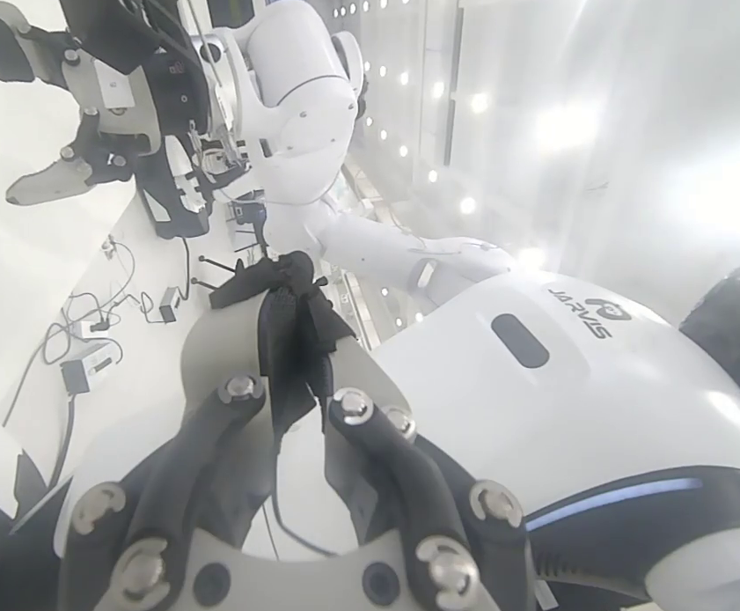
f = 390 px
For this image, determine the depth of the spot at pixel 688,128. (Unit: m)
3.836
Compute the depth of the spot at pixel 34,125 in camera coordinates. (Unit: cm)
41.2
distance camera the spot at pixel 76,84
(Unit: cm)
24.1
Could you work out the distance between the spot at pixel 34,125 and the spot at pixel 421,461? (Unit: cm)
58.7
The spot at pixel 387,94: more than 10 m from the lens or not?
No
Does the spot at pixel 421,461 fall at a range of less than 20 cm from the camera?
Yes
